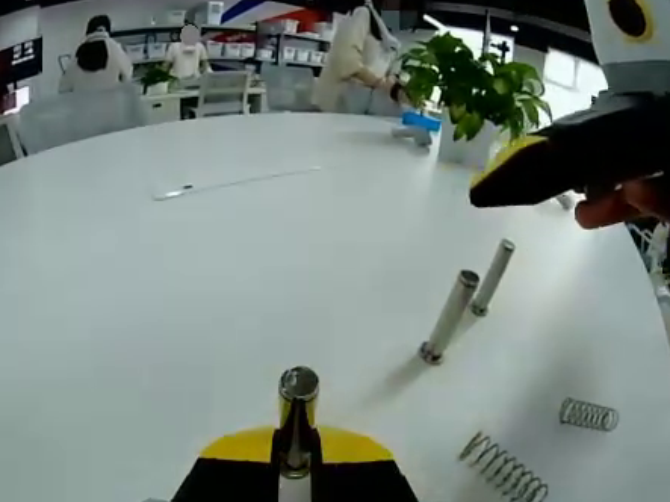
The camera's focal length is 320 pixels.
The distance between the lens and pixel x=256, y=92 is 265.2 cm.
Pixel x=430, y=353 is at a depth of 17.4 cm.
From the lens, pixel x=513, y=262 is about 31.3 cm away.
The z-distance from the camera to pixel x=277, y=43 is 363.8 cm.
